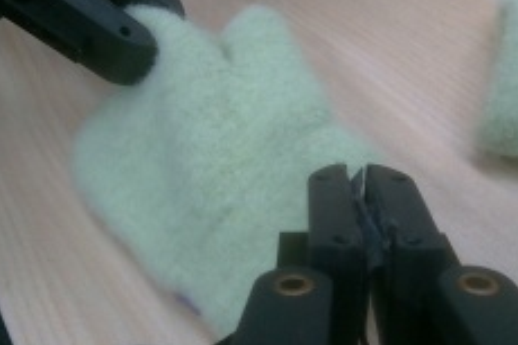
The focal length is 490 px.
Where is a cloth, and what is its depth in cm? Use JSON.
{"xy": [203, 145], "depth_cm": 12.8}
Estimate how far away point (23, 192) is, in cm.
17.9
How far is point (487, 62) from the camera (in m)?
0.15
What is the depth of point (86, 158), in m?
0.16
